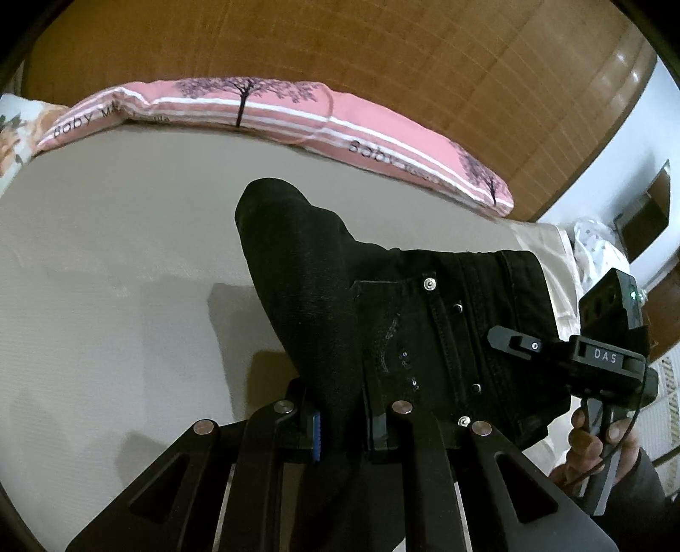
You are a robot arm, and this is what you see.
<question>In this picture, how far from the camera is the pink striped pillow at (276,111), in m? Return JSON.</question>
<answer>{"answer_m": 0.331}</answer>
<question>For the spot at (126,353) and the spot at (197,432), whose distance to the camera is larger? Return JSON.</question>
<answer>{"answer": "spot at (126,353)"}</answer>
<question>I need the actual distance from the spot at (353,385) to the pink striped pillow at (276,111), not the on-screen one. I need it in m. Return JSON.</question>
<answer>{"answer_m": 0.408}</answer>
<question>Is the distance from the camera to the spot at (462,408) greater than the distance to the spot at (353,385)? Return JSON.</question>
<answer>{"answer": true}</answer>
